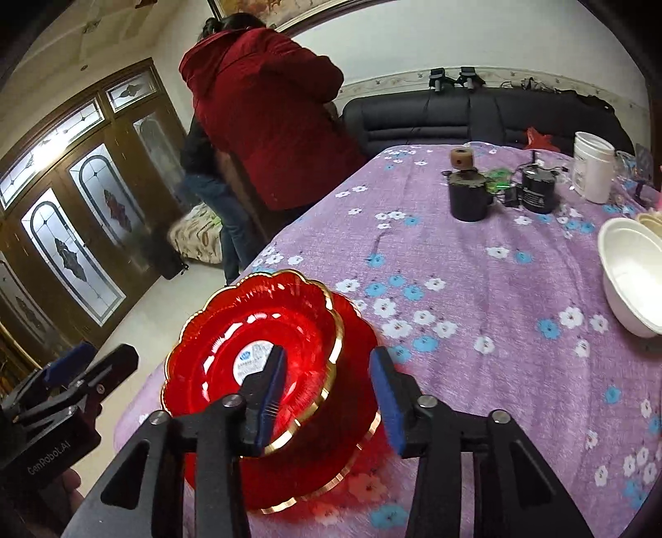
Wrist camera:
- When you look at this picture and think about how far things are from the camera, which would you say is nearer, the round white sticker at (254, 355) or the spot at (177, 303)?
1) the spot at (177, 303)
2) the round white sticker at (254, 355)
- 2
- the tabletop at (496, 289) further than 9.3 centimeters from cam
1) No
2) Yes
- 2
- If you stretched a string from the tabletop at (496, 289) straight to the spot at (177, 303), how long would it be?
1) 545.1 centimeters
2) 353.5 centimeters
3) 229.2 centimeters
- 3
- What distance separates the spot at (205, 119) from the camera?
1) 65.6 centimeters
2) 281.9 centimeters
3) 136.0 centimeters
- 1
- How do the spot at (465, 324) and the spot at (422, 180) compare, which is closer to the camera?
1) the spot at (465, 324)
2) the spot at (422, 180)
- 1
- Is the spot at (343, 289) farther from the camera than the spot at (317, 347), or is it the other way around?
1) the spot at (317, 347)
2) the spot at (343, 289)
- 2
